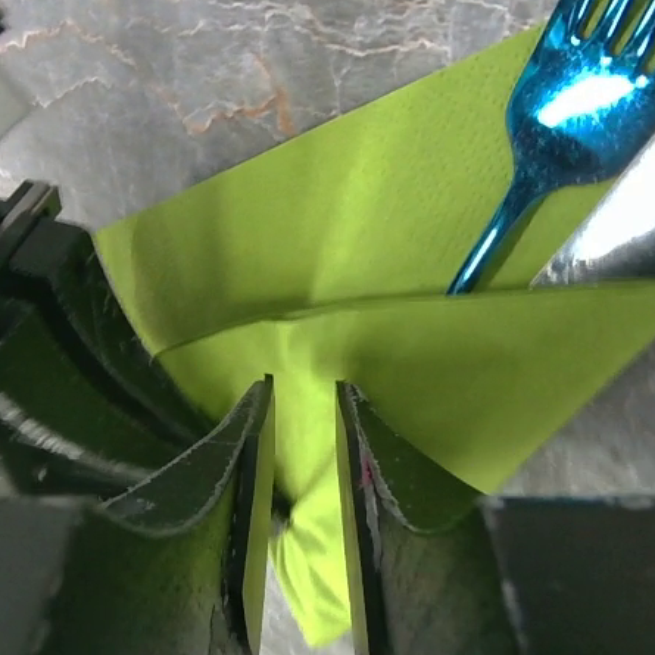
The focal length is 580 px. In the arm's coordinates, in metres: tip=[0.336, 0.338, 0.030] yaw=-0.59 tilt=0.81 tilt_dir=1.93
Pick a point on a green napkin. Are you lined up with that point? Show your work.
Green napkin: pixel (301, 268)
Where the gripper would land if lowered straight down: (331, 378)
Offset right in the image ~ -0.015 m
Offset up in the image ~ 0.027 m
Image right, in the arm's axes = (cos(yaw), sin(yaw)) = (cos(-0.59), sin(-0.59)) = (0.831, -0.556)
Image up, in the arm's axes = (-sin(yaw), cos(yaw)) = (0.556, 0.831)
Move = offset right * image right + offset up * image up = -0.015 * (0.831, -0.556) + 0.027 * (0.556, 0.831) = (0.003, 0.031) m
Goal = tip + move = (0.336, 0.338) + (0.003, 0.031) = (0.339, 0.369) m
Length of the move = sqrt(0.003**2 + 0.031**2) = 0.031 m
Lined up (within 0.02 m)? 0.031 >= 0.02, so no
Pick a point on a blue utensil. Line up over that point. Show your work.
Blue utensil: pixel (588, 103)
Where the gripper would land if lowered straight down: (331, 378)
Offset right in the image ~ 0.053 m
Offset up in the image ~ 0.074 m
Image right, in the arm's axes = (cos(yaw), sin(yaw)) = (cos(-0.59), sin(-0.59)) = (0.831, -0.556)
Image up, in the arm's axes = (-sin(yaw), cos(yaw)) = (0.556, 0.831)
Move = offset right * image right + offset up * image up = 0.053 * (0.831, -0.556) + 0.074 * (0.556, 0.831) = (0.085, 0.032) m
Goal = tip + move = (0.336, 0.338) + (0.085, 0.032) = (0.421, 0.370) m
Length of the move = sqrt(0.085**2 + 0.032**2) = 0.091 m
Lined up to begin with (within 0.02 m)? 0.091 >= 0.02, so no
